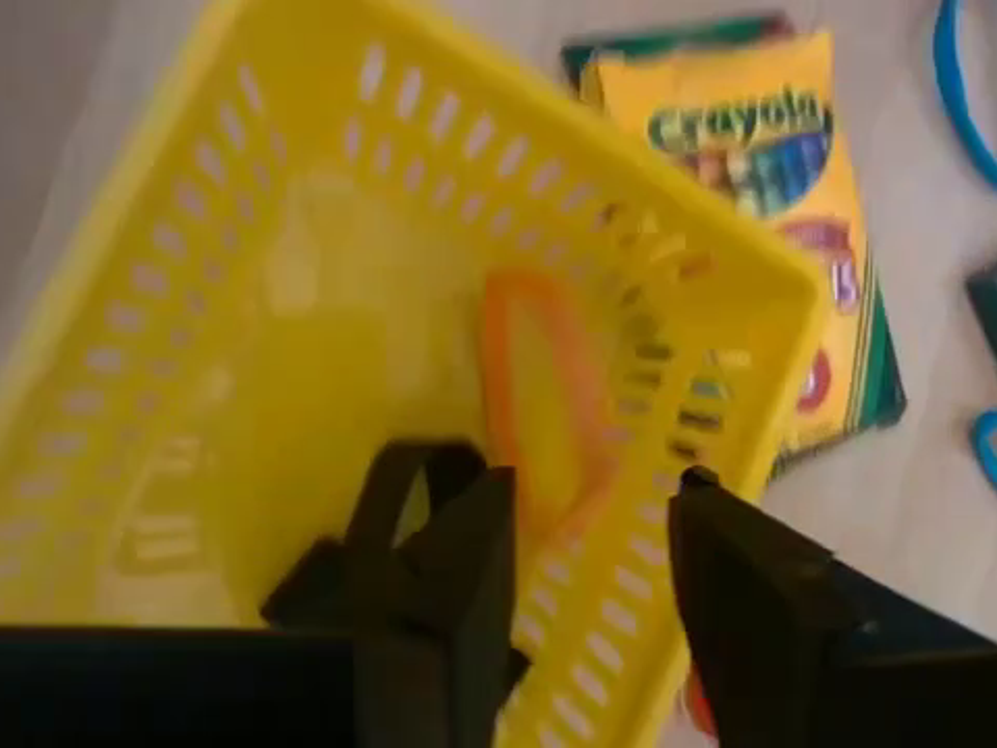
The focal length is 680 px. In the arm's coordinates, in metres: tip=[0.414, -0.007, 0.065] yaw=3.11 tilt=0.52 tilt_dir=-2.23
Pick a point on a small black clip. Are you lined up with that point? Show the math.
Small black clip: at (399, 499)
Spot straight below the gripper: (498, 474)
Gap right in the image ≈ -0.025 m
Gap up in the image ≈ -0.003 m
Image right, in the arm's axes = (cos(yaw), sin(yaw)) = (cos(3.11), sin(3.11)) = (-1.000, 0.032)
Image up, in the arm's axes = (-sin(yaw), cos(yaw)) = (-0.032, -1.000)
Move = gap right · image right + gap up · image up = -0.025 · (-1.000, 0.032) + (-0.003) · (-0.032, -1.000) = (0.025, 0.002) m
Goal = tip + move = (0.414, -0.007) + (0.025, 0.002) = (0.439, -0.005) m
Distance to move = √(0.025² + 0.002²) = 0.025 m
Lined up (within 0.02 m)? 0.025 ≥ 0.02, so no
